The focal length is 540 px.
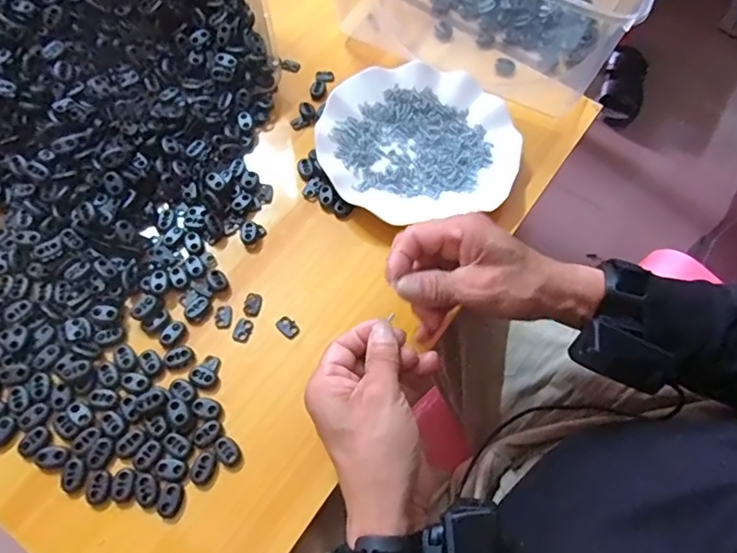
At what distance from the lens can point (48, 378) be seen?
413mm

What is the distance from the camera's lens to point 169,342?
426 mm

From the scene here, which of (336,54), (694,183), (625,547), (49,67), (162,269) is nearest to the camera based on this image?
(625,547)

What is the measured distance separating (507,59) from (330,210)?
0.27m

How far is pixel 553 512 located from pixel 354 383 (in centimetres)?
15.0

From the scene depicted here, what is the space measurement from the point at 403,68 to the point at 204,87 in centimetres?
19.1

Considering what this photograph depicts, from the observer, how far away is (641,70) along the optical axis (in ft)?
4.07

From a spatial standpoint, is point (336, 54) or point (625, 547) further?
point (336, 54)

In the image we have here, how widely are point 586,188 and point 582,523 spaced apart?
0.99 m

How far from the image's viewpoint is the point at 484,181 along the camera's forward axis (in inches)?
19.24

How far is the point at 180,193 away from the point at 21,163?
132 mm

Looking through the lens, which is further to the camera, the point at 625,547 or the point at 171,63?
the point at 171,63

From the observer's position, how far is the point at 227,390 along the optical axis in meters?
0.41

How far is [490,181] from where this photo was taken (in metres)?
0.49

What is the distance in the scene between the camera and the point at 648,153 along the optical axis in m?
1.24

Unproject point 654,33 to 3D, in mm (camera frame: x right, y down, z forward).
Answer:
(847, -721, 1554)

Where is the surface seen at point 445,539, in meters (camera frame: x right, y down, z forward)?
(0.044, 0.150, 0.307)

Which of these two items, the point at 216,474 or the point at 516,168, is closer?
the point at 216,474

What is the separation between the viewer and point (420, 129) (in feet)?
1.71

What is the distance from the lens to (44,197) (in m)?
0.47

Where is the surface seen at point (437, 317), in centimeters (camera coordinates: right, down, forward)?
(4.9, 2.8, 37.6)

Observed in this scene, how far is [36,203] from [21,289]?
75 millimetres

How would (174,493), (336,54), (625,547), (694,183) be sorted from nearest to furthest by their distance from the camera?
(625,547)
(174,493)
(336,54)
(694,183)
